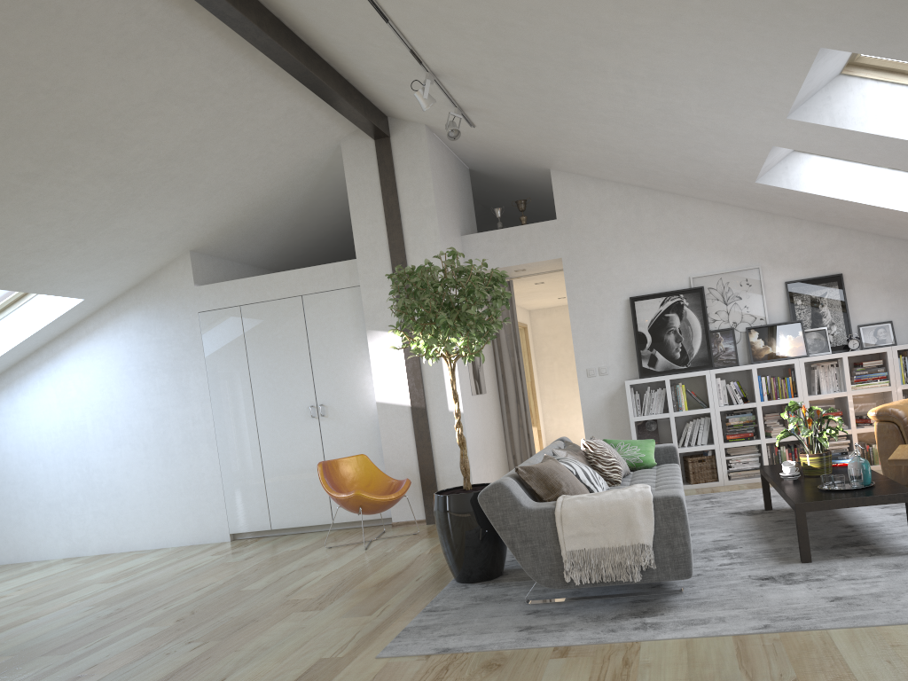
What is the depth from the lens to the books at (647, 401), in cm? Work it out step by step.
Edge pixels: (647, 386), (645, 416)
Real span across the line of sight ≈ 27.1 cm
Span in the image = sqrt((647 - 645)^2 + (416 - 386)^2) = 30 px
Focal length ≈ 790 px
Distance from the camera = focal length * real span / span in the image = 790 * 27.1 / 30 = 713.6 cm
